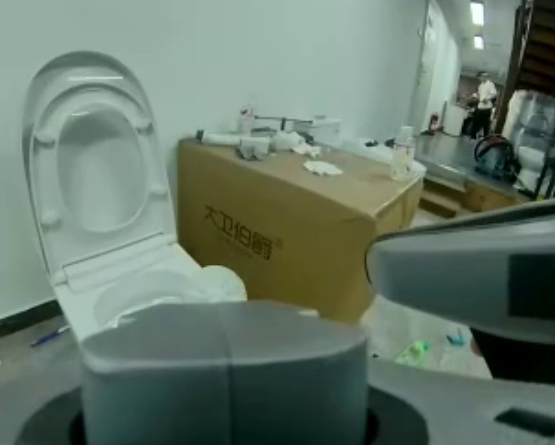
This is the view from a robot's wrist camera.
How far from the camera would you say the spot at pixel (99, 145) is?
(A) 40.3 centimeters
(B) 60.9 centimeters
(B) 60.9 centimeters
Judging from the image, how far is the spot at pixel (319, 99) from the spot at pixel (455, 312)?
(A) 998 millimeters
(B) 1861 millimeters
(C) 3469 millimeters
(B) 1861 millimeters
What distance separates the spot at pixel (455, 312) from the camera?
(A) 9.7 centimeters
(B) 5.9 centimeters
(A) 9.7 centimeters
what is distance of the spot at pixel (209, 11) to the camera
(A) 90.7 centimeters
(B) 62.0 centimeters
(A) 90.7 centimeters
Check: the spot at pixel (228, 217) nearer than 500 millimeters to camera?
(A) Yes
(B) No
(B) No
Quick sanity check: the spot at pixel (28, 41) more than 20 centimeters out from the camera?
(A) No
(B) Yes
(B) Yes
